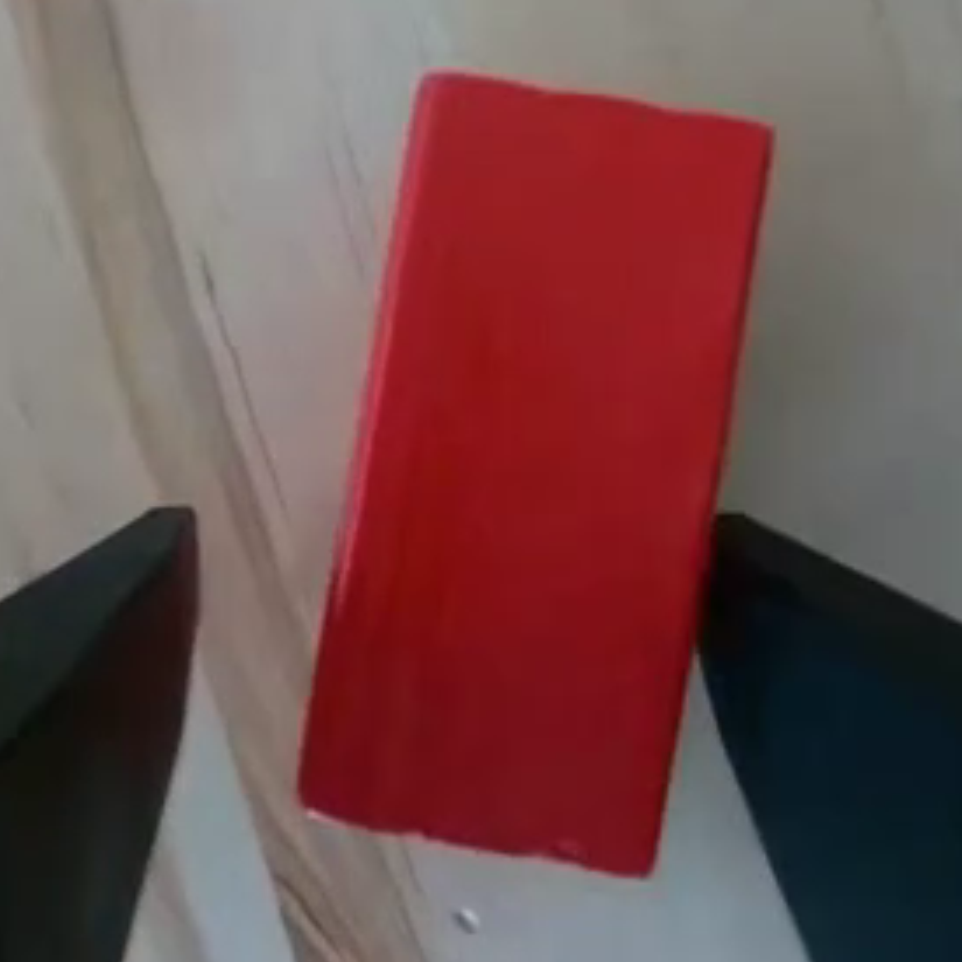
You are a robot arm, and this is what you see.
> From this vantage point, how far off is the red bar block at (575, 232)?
The camera is 3.6 in from the red bar block at (575, 232).
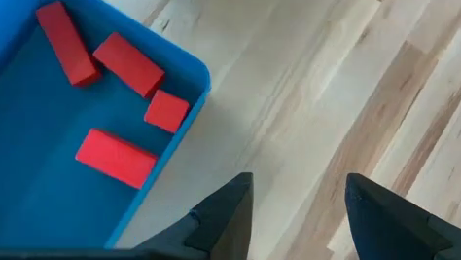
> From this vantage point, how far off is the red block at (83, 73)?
The camera is 10.9 in from the red block at (83, 73).
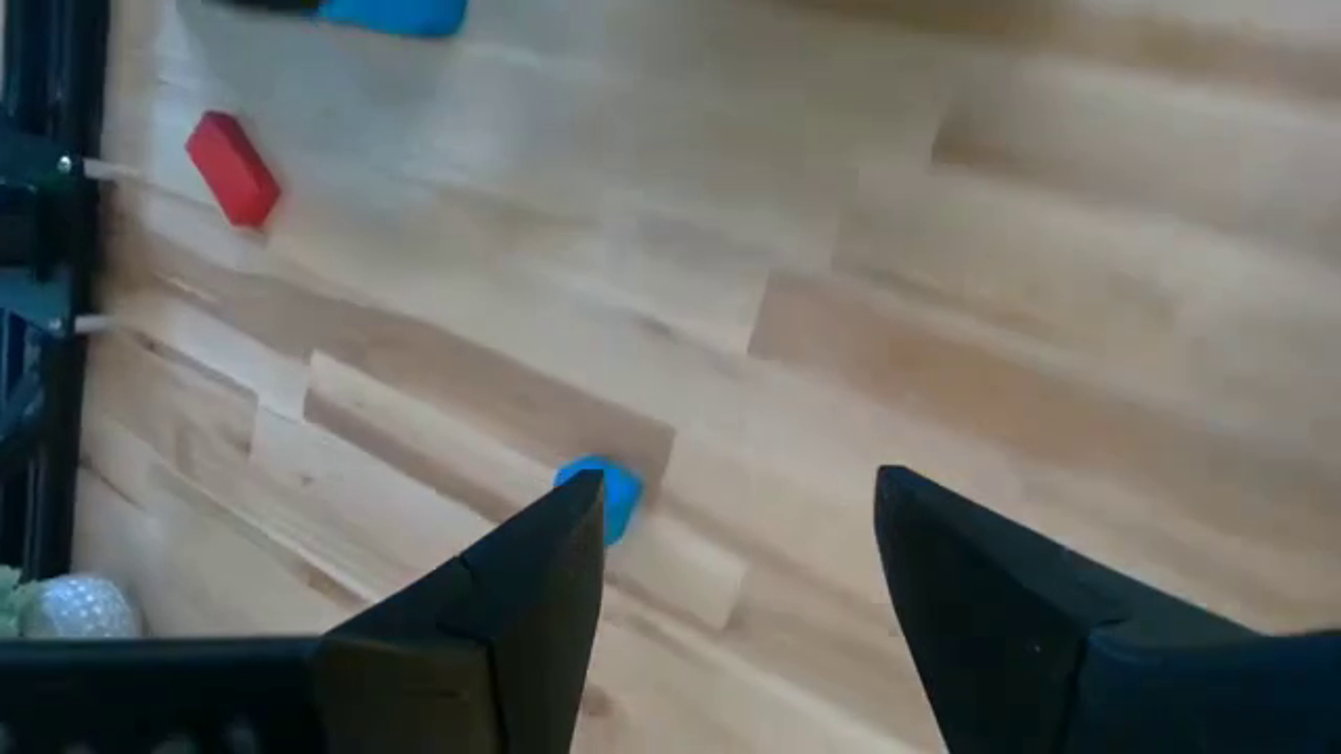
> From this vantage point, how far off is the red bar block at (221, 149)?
The camera is 15.2 in from the red bar block at (221, 149).
